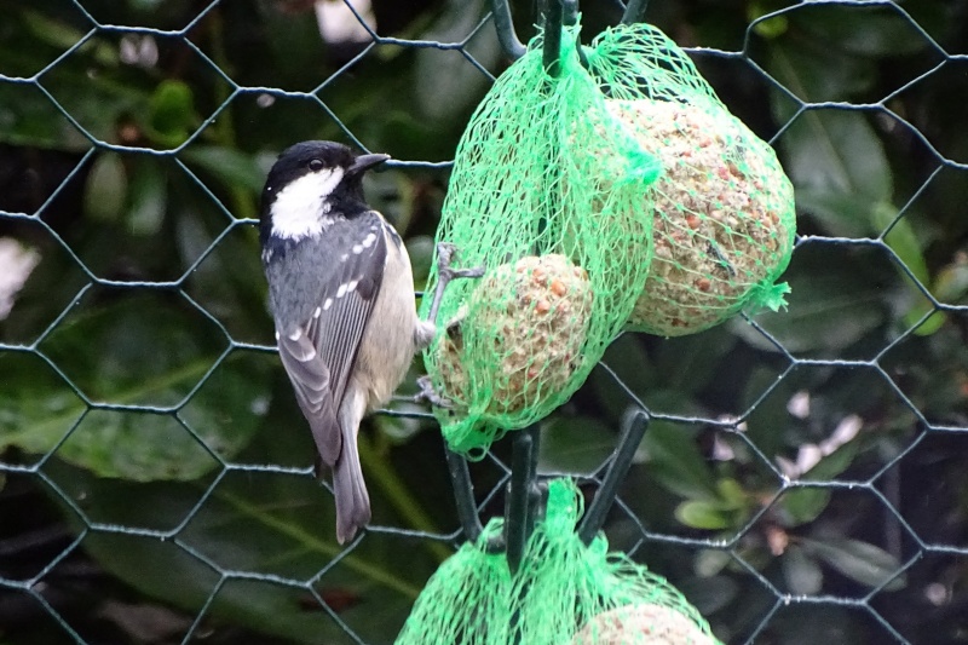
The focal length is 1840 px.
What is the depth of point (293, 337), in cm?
47.7
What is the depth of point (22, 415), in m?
0.523
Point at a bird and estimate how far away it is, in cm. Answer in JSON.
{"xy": [335, 304], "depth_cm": 48.5}
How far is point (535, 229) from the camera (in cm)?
42.4
